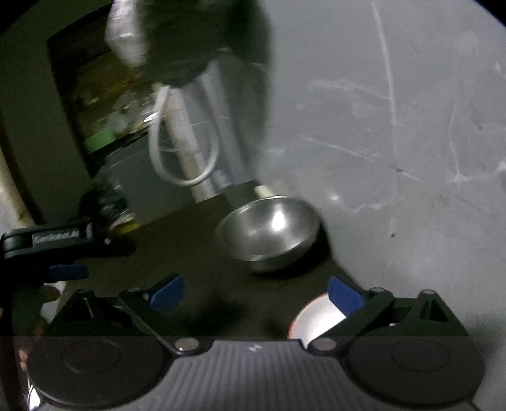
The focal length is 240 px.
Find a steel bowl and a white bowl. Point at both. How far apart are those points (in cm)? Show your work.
Steel bowl: at (268, 232), depth ≈ 31.4 cm
White bowl: at (316, 316), depth ≈ 18.2 cm
Difference in the image plane ≈ 7.3 cm
Depth difference = 31.4 - 18.2 = 13.2 cm
Total distance = √(difference in the image plane² + depth difference²) = √(7.3² + 13.2²) = 15.1 cm
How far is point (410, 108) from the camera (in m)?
0.101
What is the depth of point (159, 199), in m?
1.096
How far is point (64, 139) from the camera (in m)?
1.313
